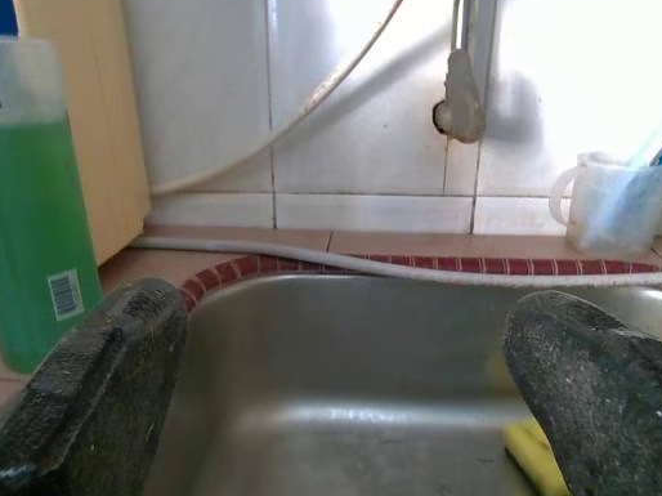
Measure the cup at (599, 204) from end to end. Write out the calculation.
Physical size ≈ 9.0 cm
Endpoints: (550, 195), (660, 215)
Size in the image = √((660 − 550)² + (215 − 195)²) = 112 px
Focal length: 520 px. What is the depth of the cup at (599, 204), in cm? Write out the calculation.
Depth = focal length × physical size / size in the image = 520 × 9.0 / 112 = 41.8 cm
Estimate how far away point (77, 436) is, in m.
0.06
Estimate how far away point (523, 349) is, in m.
0.10
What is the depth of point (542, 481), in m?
0.39
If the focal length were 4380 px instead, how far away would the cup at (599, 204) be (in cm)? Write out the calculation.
Depth = focal length × physical size / size in the image = 4380 × 9.0 / 112 = 352.0 cm
